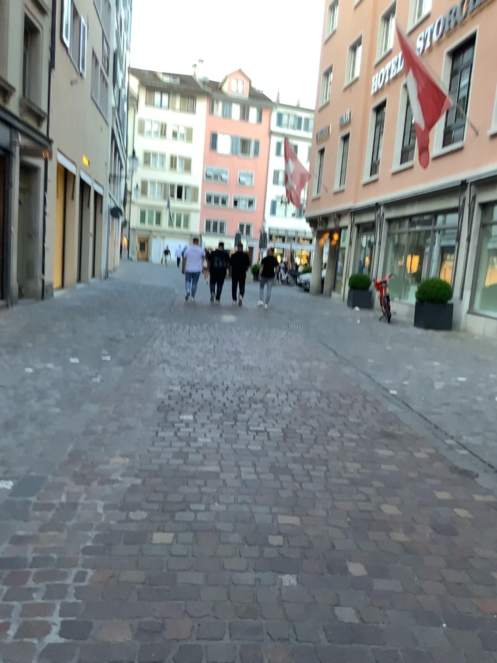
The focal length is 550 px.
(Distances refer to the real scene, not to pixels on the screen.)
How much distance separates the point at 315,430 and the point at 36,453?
197cm

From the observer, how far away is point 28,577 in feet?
6.76

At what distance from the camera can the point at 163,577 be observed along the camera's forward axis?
6.91ft

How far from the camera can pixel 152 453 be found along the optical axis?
3.45 meters

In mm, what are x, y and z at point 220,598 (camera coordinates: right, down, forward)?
(-100, 995, 2000)

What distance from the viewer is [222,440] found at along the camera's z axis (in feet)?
12.3

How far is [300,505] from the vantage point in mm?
2822

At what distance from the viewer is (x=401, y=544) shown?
2.47 meters

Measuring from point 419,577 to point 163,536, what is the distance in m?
1.09

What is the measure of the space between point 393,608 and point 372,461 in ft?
5.26

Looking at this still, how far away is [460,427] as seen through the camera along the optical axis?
4.50m

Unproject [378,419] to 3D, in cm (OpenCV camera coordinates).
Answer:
(109, 80, 461)

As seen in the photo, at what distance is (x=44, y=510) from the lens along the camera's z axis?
8.59ft

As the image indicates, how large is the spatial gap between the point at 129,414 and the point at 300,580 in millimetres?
2394

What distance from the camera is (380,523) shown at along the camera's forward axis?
2.67 meters

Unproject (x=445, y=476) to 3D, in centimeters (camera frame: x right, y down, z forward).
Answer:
(122, 94, 339)
